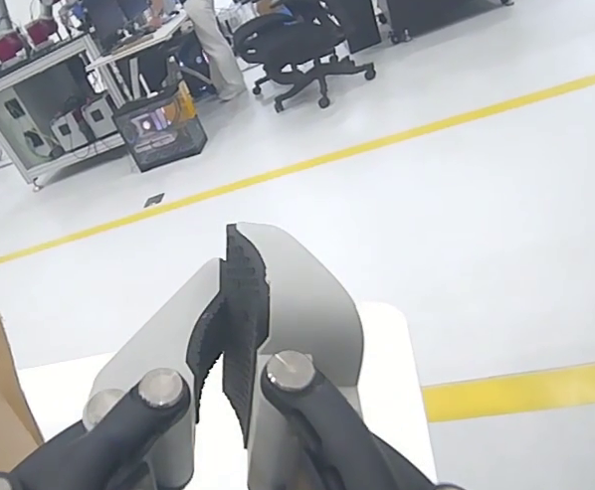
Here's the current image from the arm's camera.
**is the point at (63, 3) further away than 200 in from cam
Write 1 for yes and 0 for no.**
0

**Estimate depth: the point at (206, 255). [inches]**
It's about 80 in away.

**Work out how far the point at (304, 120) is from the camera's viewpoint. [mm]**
It's roughly 2890 mm from the lens.

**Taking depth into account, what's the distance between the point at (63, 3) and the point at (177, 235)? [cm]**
Just about 246 cm.

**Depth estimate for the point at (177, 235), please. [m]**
The point at (177, 235) sits about 2.24 m away.

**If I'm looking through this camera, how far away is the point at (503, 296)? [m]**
Roughly 1.39 m.

